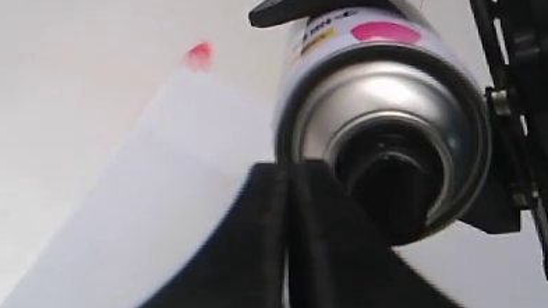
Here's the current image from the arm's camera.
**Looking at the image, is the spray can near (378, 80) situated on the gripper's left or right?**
Right.

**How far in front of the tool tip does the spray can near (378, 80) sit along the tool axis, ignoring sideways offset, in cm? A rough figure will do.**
4 cm ahead.

